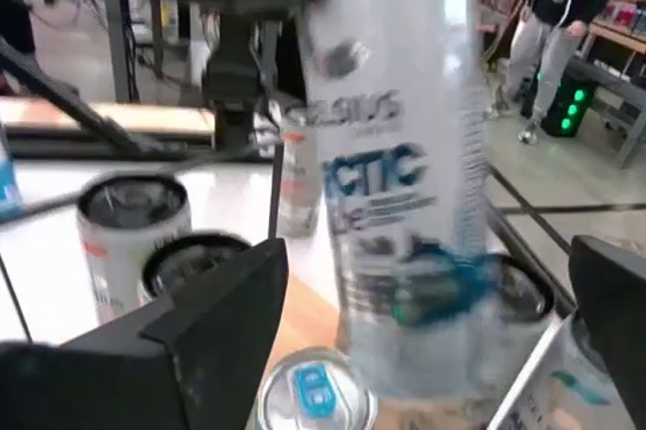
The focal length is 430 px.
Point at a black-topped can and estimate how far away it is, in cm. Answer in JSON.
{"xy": [199, 250], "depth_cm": 21.7}
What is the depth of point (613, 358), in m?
0.09
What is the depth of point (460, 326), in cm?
14.0
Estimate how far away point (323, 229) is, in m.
0.56
